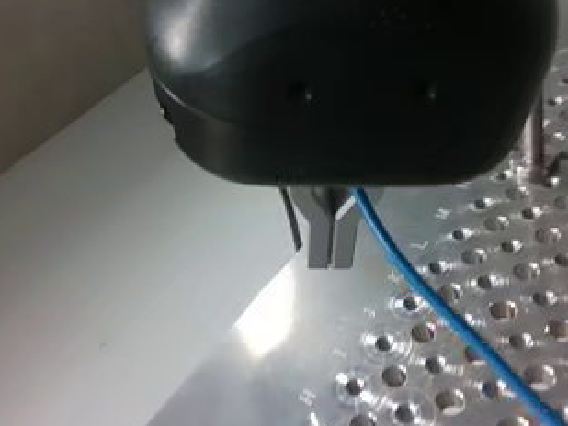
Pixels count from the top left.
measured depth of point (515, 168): 249mm
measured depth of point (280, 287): 237mm
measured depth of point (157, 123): 2065mm
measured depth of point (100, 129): 2187mm
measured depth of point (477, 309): 199mm
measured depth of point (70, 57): 2211mm
